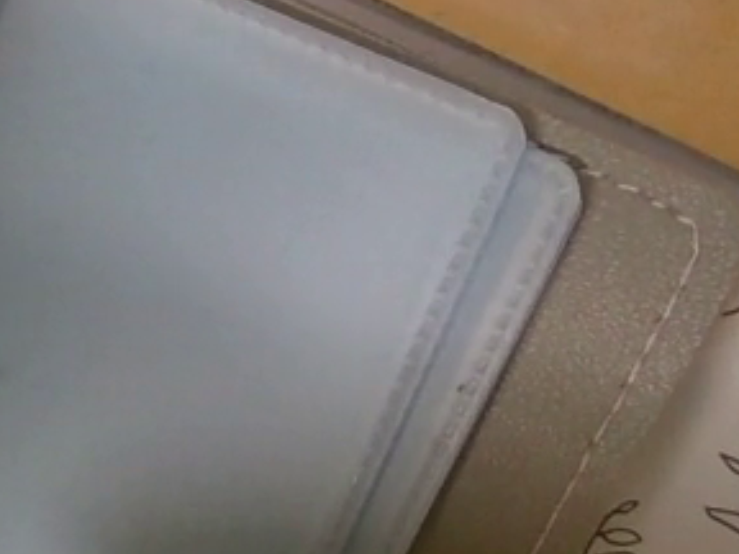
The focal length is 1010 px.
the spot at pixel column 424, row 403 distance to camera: 8.7 centimetres
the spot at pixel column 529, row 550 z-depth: 9.0 centimetres
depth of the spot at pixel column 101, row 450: 9.1 centimetres
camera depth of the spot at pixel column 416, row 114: 8.8 centimetres
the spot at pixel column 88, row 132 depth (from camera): 9.4 centimetres
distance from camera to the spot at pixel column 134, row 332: 9.1 centimetres
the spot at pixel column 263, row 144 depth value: 9.0 centimetres
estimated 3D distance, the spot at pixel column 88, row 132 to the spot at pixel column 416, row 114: 3.1 centimetres
